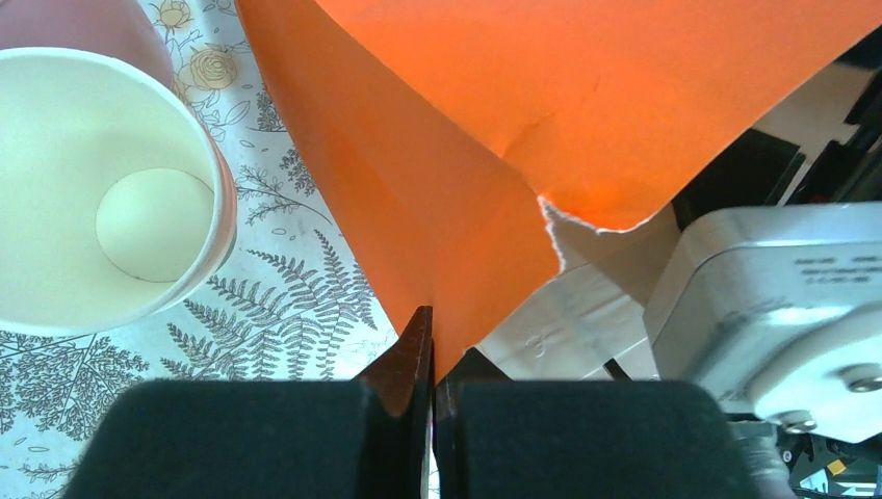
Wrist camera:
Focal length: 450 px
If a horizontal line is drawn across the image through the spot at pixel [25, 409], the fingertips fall above it.
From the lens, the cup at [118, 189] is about 22.8 cm away.
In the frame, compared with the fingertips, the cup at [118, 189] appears higher.
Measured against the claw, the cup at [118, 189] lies left.
